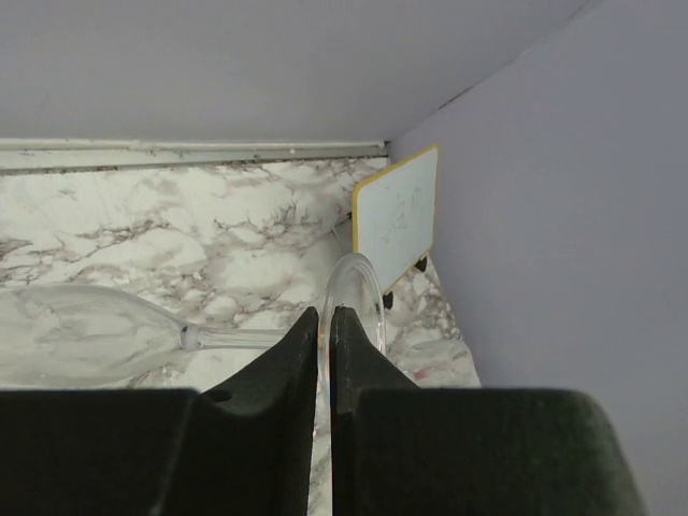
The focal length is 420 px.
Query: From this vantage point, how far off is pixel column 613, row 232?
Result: About 0.710 meters
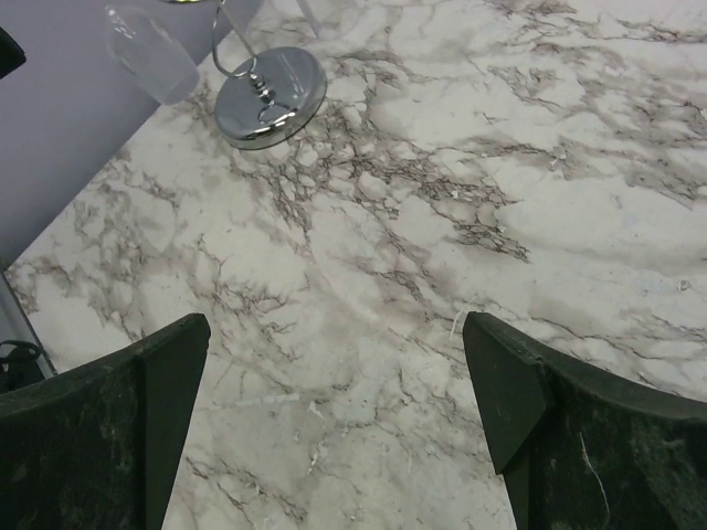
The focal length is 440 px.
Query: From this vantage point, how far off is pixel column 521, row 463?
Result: About 0.102 meters
